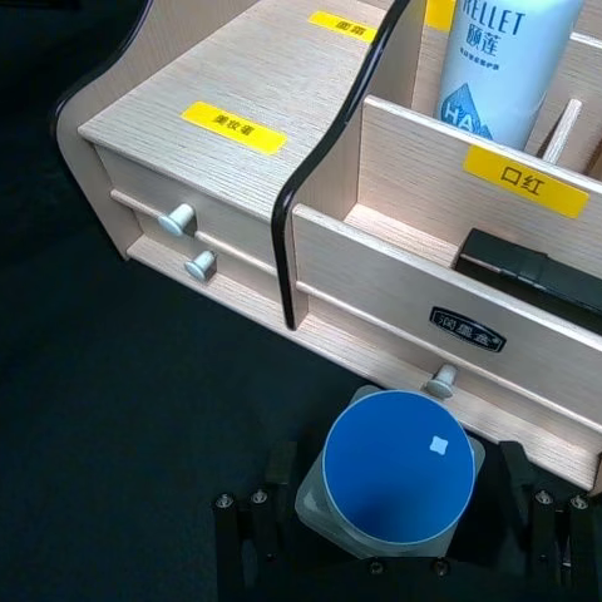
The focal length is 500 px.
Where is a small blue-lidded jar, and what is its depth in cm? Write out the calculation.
Location: (395, 467)
Opposite edges: (325, 440), (463, 514)
Size in pixels = sqrt((463 - 325)^2 + (514 - 440)^2) = 157 px
Physical size ≈ 5.3 cm
Depth = focal length * physical size / size in pixels = 500 * 5.3 / 157 = 16.9 cm
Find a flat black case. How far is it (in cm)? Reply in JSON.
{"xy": [548, 282], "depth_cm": 20.9}
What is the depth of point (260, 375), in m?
0.24
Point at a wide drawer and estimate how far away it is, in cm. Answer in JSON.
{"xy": [511, 398], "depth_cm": 22.1}
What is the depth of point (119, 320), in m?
0.26
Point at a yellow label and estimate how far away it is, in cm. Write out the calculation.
Location: (527, 179)
Opposite edges: (466, 156), (584, 208)
Size in pixels = sqrt((584 - 466)^2 + (208 - 156)^2) = 129 px
Physical size ≈ 5.1 cm
Depth = focal length * physical size / size in pixels = 500 * 5.1 / 129 = 19.8 cm
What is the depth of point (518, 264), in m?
0.21
